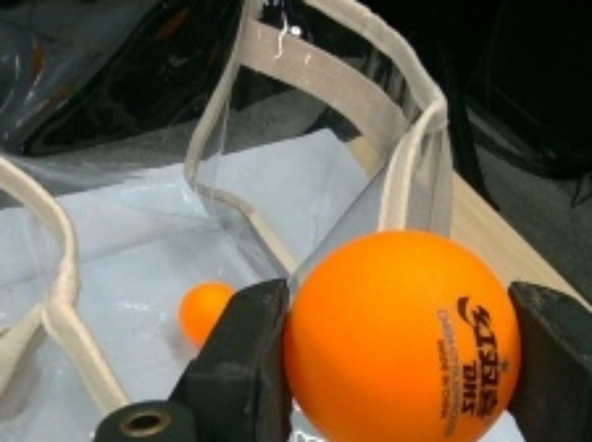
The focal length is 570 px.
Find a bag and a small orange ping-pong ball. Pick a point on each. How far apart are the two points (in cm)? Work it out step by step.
Bag: at (6, 245), depth ≈ 38.2 cm
Small orange ping-pong ball: at (203, 303), depth ≈ 33.8 cm
Gap in the image plane ≈ 15.0 cm
Depth gap = 38.2 - 33.8 = 4.4 cm
Distance = sqrt(gap in the image plane^2 + depth gap^2) = sqrt(15.0^2 + 4.4^2) = 15.6 cm
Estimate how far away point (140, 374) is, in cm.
34.2
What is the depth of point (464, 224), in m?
0.500
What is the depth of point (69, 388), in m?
0.329
